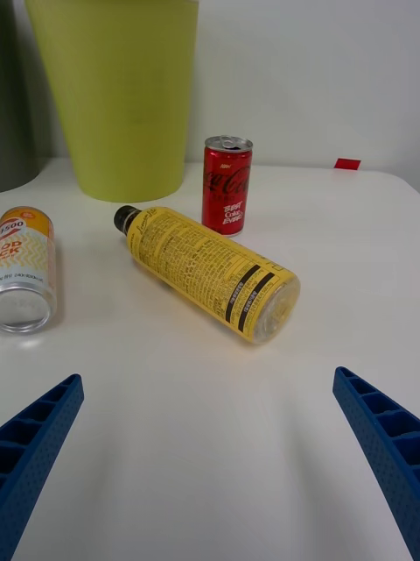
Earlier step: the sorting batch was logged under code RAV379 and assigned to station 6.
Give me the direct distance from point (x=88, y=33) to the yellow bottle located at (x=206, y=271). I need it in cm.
27.8 cm
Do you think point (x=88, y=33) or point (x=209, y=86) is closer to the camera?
point (x=88, y=33)
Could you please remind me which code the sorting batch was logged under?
RAV379
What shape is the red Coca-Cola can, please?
A cylinder
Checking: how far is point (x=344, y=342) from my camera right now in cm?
29.1 cm
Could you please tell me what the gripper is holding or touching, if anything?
The gripper is not holding or touching anything.
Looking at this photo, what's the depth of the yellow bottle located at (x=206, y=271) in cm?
27.1 cm
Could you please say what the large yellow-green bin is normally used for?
It is normally used for collecting rubbish or recycling.
